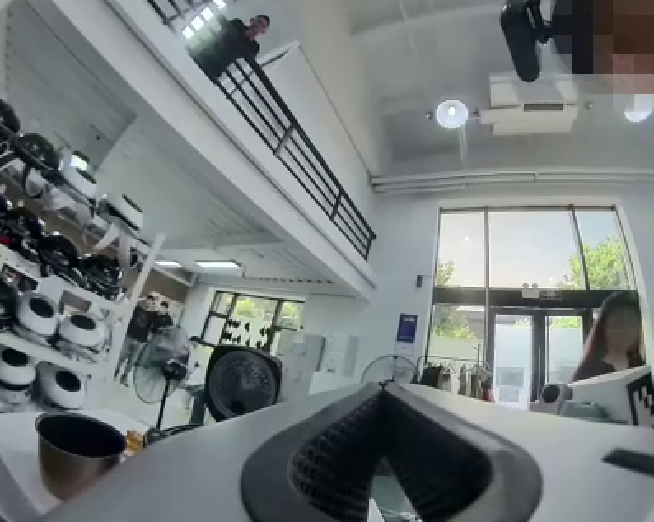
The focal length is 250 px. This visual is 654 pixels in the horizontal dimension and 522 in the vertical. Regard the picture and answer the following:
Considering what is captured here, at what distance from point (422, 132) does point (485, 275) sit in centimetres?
319.2

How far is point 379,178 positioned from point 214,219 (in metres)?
3.263

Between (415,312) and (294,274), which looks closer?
(415,312)

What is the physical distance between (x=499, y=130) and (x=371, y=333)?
412.9 cm

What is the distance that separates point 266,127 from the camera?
2.637 metres

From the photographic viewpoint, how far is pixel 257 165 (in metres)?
2.234

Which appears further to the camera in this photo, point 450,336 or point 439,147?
point 439,147

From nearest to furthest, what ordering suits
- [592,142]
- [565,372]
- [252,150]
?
[252,150], [565,372], [592,142]

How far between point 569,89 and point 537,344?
12.796 ft

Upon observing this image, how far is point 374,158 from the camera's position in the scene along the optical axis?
4.776m

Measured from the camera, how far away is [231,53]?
2064mm

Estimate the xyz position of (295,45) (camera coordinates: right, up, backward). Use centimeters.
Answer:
(-58.0, 309.3, -299.7)

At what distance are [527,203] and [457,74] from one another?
2.696 metres

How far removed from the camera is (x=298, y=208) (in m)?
2.728

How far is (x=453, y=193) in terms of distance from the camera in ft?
14.561

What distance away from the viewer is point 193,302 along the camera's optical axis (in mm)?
7013

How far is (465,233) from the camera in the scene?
4.155 meters

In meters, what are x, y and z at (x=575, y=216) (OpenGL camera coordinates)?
(4.439, 0.843, -3.125)

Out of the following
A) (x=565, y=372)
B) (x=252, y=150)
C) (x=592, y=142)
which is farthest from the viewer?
(x=592, y=142)

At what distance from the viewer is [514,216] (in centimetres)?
377.8

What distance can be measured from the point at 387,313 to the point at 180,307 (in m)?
5.876

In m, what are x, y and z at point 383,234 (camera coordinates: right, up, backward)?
(1.097, 0.528, -4.828)

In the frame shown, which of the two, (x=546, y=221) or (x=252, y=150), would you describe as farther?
(x=546, y=221)
